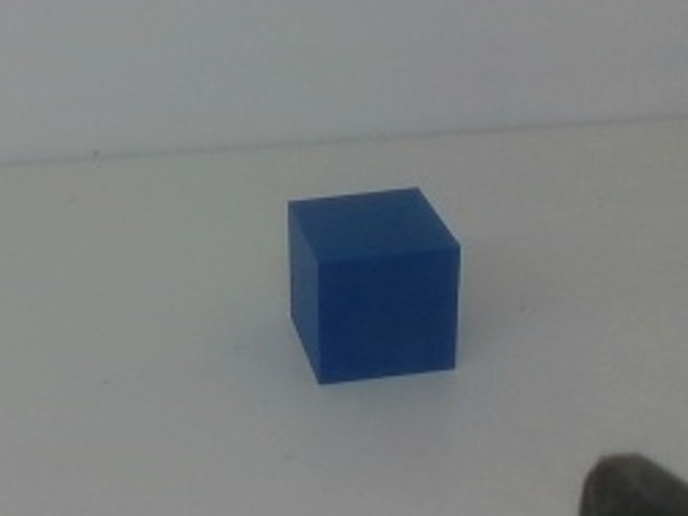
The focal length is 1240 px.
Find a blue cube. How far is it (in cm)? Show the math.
Pixel: (374, 242)
Endpoints: (366, 196), (385, 373)
Size in pixels = √((385 - 366)² + (373 - 196)²) = 178 px
Physical size ≈ 6.5 cm
Distance = focal length · physical size / size in pixels = 1240 · 6.5 / 178 = 45.3 cm
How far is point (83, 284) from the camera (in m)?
0.533
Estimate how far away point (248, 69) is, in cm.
63.4
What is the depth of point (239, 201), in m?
0.596
